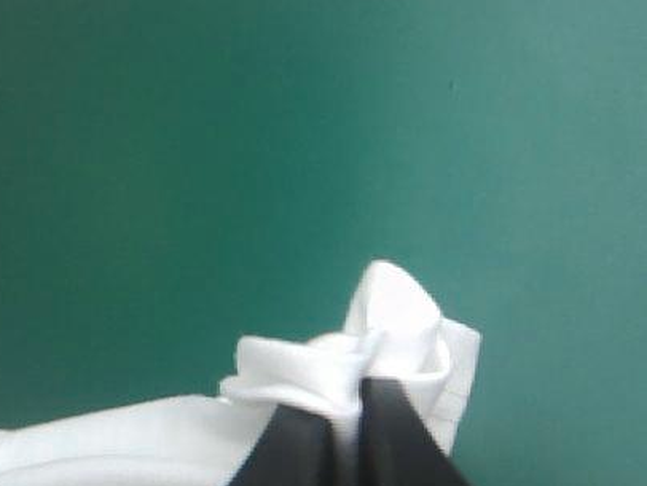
depth from camera for pixel (405,72)
A. 964 mm
B. 441 mm
C. 4601 mm
D. 2106 mm
Answer: B. 441 mm
Between pixel (215,8) and pixel (405,72), what's the distance?
A. 67 mm
B. 140 mm
Answer: B. 140 mm
Camera-to-pixel (467,11) range?
A. 444 mm
B. 272 mm
Answer: A. 444 mm
What depth does the camera see pixel (215,8) at?
A. 501 mm
B. 2661 mm
C. 874 mm
D. 1525 mm
Answer: A. 501 mm
Is it pixel (51,330) or pixel (534,472) that's closer to the camera?
A. pixel (534,472)
B. pixel (51,330)
Answer: A. pixel (534,472)
